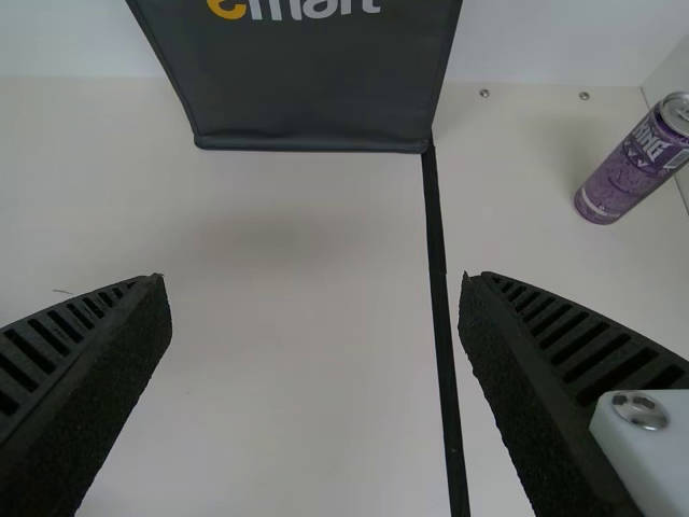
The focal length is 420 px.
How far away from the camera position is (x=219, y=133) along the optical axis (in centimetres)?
52.6

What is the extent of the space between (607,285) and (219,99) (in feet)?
1.589

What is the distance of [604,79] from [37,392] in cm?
71.7

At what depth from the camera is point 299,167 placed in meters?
0.529

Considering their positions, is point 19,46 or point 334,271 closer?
point 334,271

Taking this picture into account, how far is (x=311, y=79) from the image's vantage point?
1.472 feet

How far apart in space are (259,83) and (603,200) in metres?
0.399

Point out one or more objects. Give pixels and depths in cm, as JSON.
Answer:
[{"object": "purple metal can", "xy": [630, 172], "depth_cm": 41.8}]

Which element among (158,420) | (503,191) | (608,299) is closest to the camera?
(158,420)

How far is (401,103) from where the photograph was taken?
1.569ft

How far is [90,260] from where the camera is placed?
473mm

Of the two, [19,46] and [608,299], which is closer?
[608,299]

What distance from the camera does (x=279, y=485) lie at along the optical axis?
1.250 feet

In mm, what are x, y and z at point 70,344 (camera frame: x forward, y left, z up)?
(82, 54, -17)

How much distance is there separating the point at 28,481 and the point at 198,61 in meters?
0.447

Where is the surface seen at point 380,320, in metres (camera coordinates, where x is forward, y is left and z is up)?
(0.448, -0.037, -0.066)

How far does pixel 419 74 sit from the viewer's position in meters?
0.441

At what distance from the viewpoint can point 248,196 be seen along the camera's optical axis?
51.0 cm
